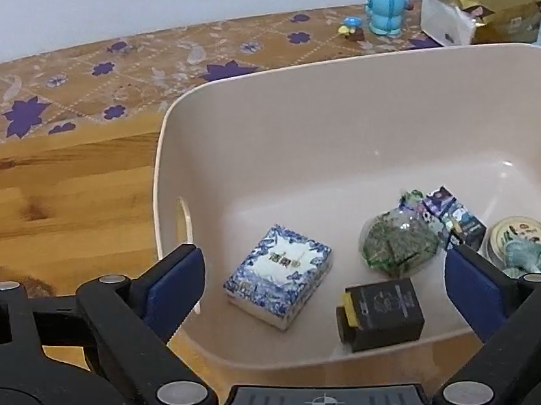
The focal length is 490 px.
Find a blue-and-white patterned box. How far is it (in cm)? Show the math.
Pixel: (279, 275)
Edges: (250, 252), (310, 295)
Size in pixels = √((310 - 250)² + (295 - 252)²) = 74 px
True size ≈ 5.0 cm
Depth = focal length × true size / size in pixels = 490 × 5.0 / 74 = 33.1 cm
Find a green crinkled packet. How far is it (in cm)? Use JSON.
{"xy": [397, 248], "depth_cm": 31.6}
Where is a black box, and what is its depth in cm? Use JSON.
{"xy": [383, 309], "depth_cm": 26.1}
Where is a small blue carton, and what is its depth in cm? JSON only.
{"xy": [451, 219], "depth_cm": 34.1}
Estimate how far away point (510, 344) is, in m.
0.073
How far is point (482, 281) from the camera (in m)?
0.115
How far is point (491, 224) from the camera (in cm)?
36.5
